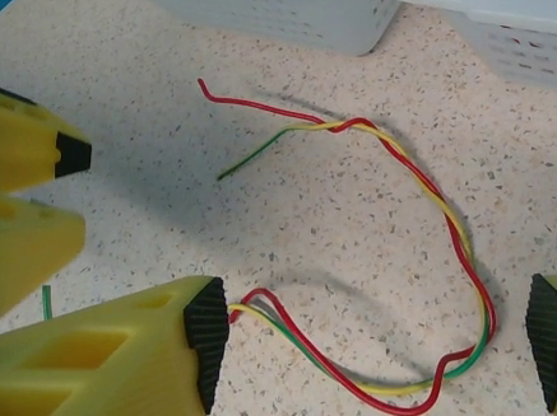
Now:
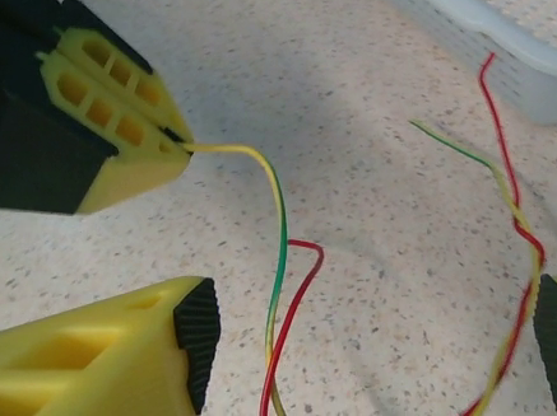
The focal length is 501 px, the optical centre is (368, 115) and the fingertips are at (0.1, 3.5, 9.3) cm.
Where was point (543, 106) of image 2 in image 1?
[343, 33]
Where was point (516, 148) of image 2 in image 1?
[353, 85]
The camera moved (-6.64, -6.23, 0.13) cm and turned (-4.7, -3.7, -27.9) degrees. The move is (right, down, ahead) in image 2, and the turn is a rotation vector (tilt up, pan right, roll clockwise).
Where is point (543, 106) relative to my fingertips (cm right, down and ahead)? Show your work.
Same point in image 1: (343, 33)
Lens distortion: small
Corrected for the turn = (343, 33) rotated by (4.7, 3.7, 27.9) degrees = (426, -3)
Disparity in x = 426 − 543 = -117 px
Pixels from centre = 426 − 368 = 58 px
Depth = (focal length × move right − pixels from centre × move ahead) / disparity = (501 × (-6.64) − 58 × 0.13) / (-117) = (-3326.64 − 7.54) / (-117) = -3334.18 / (-117) = 28.5 cm
Right of the camera = (x − centre x) × depth / focal length = (543 − 368) × 28.5 / 501 = 10.0 cm
Down from the camera = (y − centre y) × depth / focal length = (106 − 115) × 28.5 / 501 = -0.5 cm
From the fingertips = (right, down, depth) − fingertips = (10.0, -0.5, 28.5) − (0.1, 3.5, 9.3) = (9.9, -4.0, 19.2) cm
If I closed now, would that point be between the fingertips? no
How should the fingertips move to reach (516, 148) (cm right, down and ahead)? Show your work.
Same point in image 1: (353, 85)
Lens distortion: small
Corrected for the turn = (353, 85) rotated by (4.7, 3.7, 27.9) degrees = (410, 49)
Disparity in x = 410 − 516 = -106 px
Pixels from centre = 410 − 368 = 42 px
Depth = (focal length × move right − pixels from centre × move ahead) / disparity = (501 × (-6.64) − 42 × 0.13) / (-106) = (-3326.64 − 5.46) / (-106) = -3332.1 / (-106) = 31.4 cm
Right of the camera = (x − centre x) × depth / focal length = (516 − 368) × 31.4 / 501 = 9.3 cm
Down from the camera = (y − centre y) × depth / focal length = (148 − 115) × 31.4 / 501 = 2.1 cm
From the fingertips = (right, down, depth) − fingertips = (9.3, 2.1, 31.4) − (0.1, 3.5, 9.3) = (9.2, -1.4, 22.1) cm
If I closed now, would that point be between the fingertips? no
